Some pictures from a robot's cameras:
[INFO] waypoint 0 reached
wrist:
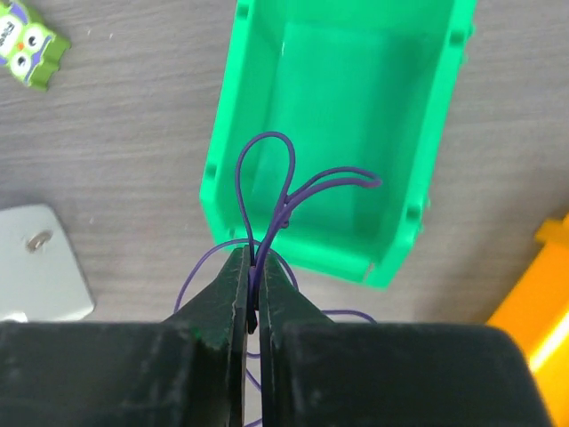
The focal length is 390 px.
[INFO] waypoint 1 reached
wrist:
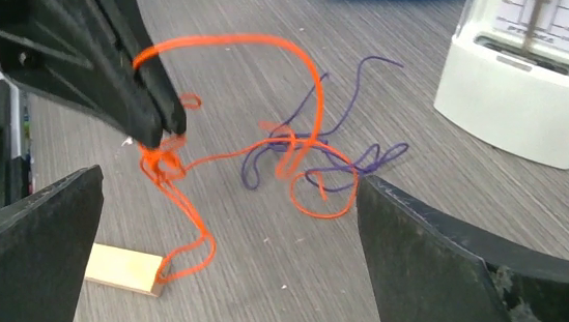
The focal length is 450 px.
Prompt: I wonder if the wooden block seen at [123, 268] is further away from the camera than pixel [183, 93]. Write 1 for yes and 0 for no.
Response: 0

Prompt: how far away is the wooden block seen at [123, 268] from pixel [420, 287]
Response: Approximately 252 mm.

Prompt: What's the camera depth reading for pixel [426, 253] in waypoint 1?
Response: Approximately 101 mm.

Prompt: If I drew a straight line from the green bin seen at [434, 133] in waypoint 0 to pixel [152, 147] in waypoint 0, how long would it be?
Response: Approximately 212 mm.

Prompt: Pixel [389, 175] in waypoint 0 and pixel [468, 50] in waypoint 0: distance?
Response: Approximately 97 mm.

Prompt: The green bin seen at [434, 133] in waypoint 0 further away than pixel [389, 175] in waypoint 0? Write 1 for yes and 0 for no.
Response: 0

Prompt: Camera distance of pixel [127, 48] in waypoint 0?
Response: Approximately 302 mm.

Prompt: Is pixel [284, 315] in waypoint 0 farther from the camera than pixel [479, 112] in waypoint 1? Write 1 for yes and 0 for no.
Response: 0

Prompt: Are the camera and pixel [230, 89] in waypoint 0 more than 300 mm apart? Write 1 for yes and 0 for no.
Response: 0

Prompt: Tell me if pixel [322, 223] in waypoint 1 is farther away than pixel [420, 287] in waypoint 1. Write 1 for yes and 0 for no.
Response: 1

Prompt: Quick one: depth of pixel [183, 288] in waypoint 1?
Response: Approximately 303 mm.

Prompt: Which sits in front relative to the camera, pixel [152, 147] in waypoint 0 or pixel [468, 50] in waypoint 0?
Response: Pixel [468, 50] in waypoint 0.

